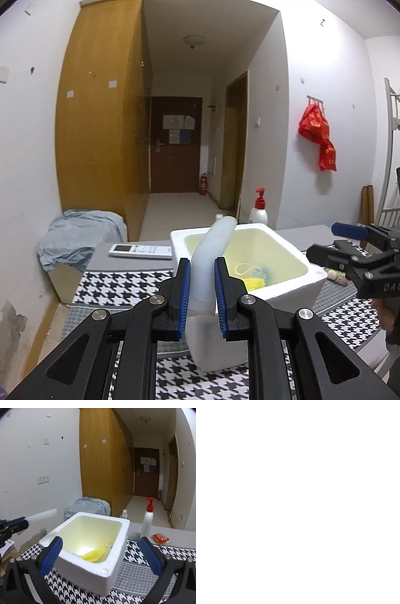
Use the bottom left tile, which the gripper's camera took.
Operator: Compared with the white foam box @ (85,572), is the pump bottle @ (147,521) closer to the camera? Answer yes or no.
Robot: No.
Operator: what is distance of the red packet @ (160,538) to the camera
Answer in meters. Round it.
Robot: 0.33 m.
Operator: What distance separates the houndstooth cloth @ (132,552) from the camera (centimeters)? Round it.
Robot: 31 cm.
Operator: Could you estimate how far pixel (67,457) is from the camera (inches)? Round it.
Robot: 49 in.
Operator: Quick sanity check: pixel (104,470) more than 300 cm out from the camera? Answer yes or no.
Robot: No.
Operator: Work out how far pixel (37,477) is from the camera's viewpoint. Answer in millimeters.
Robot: 909 mm.
